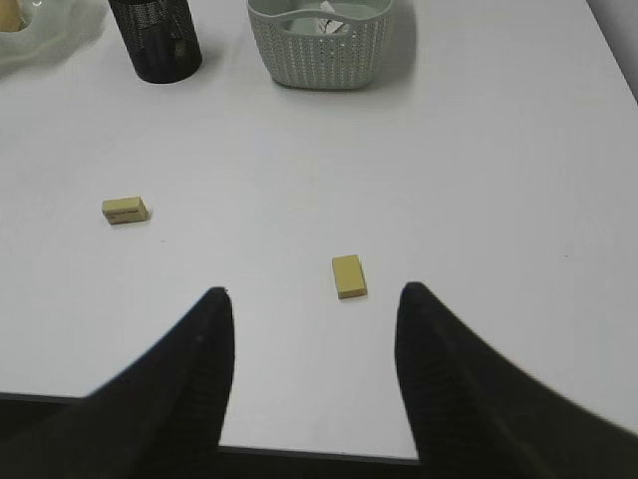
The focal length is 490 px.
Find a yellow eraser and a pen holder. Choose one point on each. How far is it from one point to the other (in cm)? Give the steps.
Yellow eraser: at (349, 273), depth ≈ 37.3 cm
Pen holder: at (156, 27), depth ≈ 50.7 cm
Offset in the image plane ≈ 30.7 cm
Depth offset = 50.7 - 37.3 = 13.4 cm
Total distance = √(offset in the image plane² + depth offset²) = √(30.7² + 13.4²) = 33.5 cm
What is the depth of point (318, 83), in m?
0.516
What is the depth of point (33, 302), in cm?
38.5
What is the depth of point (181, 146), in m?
0.486
